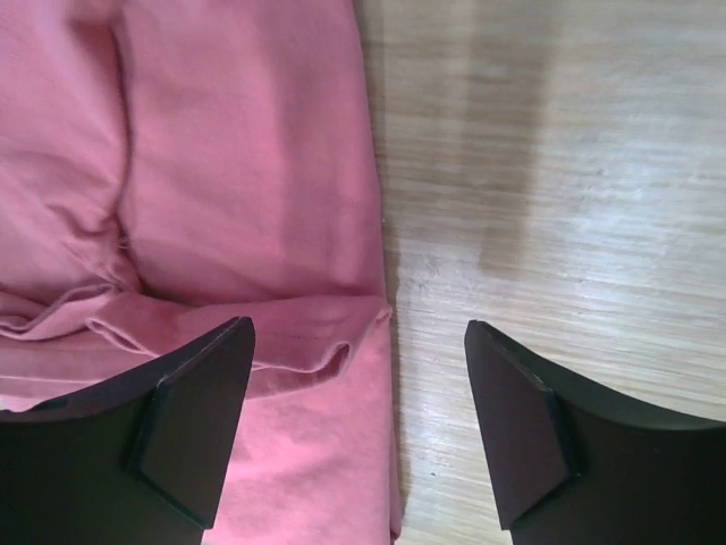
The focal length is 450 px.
(1) Find the depth of point [68, 273]. (Unit: centimeters) Leave out the unit.
Solution: 19.9
(2) Give me the range from the camera to point [439, 368]. (Unit: centimeters) Leave out the unit.
Solution: 19.2
(3) Range to point [690, 342] (centimeters)? Leave out the unit.
Solution: 15.7
(4) How much distance separates the camera from point [611, 308] (centimeters)? Leave out the unit.
Solution: 15.9
(5) Point [463, 385] or point [216, 144], farther from camera?
Solution: point [463, 385]
(6) What depth would a depth sensor at the camera report for point [242, 315] (centimeters)? Leave out the unit.
Solution: 17.8
(7) What's the spatial distance between point [439, 368] and point [68, 273] (centimeters)? Leave out the unit.
Solution: 17.1
